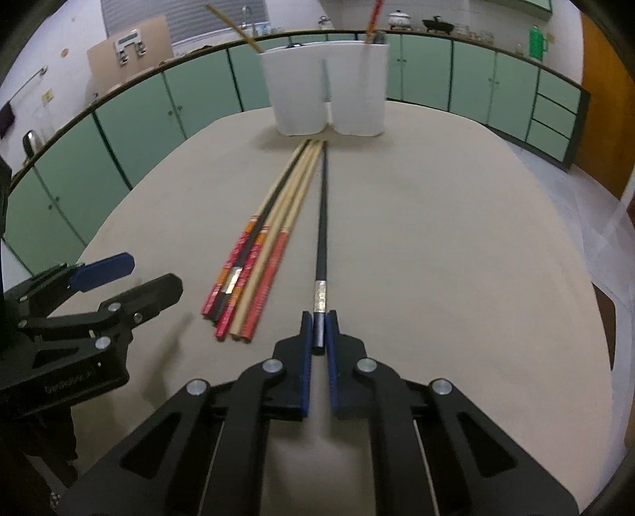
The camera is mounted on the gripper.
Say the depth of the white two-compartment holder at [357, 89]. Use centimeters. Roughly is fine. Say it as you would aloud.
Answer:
Twenty-two centimetres
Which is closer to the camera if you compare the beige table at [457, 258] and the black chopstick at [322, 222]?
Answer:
The beige table
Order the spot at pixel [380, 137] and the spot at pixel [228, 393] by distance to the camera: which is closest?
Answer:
The spot at pixel [228, 393]
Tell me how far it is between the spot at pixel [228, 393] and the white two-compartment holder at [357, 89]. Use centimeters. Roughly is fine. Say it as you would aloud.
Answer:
Twenty-nine centimetres
